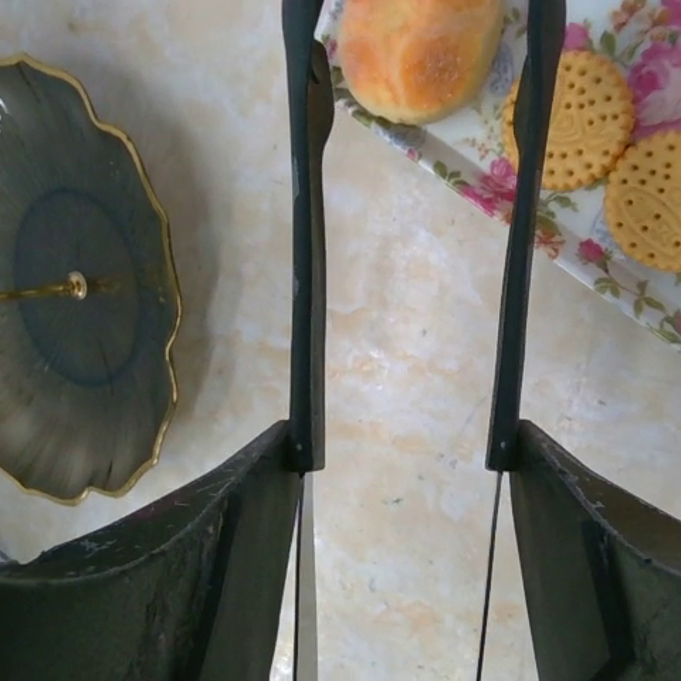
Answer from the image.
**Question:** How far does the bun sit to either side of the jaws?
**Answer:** 0.002 meters right, roughly.

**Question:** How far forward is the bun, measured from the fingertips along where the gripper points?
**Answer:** It's 0.139 meters.

